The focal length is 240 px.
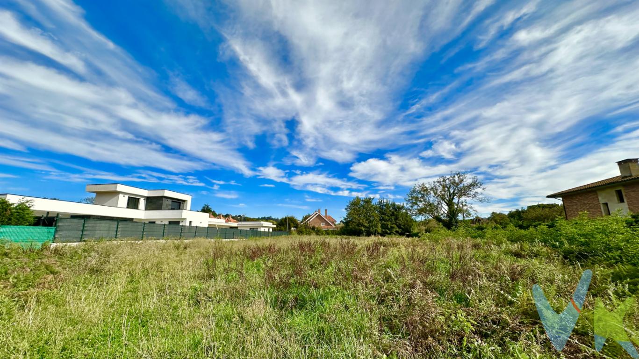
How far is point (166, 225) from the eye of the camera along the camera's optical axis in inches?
919

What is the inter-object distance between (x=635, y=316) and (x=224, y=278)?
19.7 ft

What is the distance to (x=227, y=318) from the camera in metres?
3.43

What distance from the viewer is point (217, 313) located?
3566mm

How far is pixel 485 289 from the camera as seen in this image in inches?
132

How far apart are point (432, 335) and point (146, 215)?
126 feet

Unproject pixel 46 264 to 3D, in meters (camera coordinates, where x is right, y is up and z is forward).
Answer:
(-6.98, -2.17, 6.18)

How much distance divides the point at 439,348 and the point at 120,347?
3.59m

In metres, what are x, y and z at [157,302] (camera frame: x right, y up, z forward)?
(-2.71, -2.06, 4.05)

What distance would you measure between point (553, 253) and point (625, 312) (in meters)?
3.24

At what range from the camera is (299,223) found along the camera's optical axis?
168ft

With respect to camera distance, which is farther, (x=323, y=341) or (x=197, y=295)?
(x=197, y=295)

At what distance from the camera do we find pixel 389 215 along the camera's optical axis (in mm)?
30875

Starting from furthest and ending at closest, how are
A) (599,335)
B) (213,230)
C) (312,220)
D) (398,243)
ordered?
(312,220) → (213,230) → (398,243) → (599,335)

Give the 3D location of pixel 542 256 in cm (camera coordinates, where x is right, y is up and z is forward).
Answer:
(457, -158, 494)

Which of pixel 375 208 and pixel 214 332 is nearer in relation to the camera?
pixel 214 332

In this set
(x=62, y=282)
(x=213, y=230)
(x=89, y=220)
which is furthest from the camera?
(x=213, y=230)

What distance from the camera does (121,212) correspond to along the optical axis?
29.2 m

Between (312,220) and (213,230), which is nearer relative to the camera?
(213,230)

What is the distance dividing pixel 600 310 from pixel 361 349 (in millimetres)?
2506

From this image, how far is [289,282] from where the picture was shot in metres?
4.55

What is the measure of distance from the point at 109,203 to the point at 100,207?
3518 mm

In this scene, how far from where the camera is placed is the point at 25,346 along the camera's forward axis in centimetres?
264
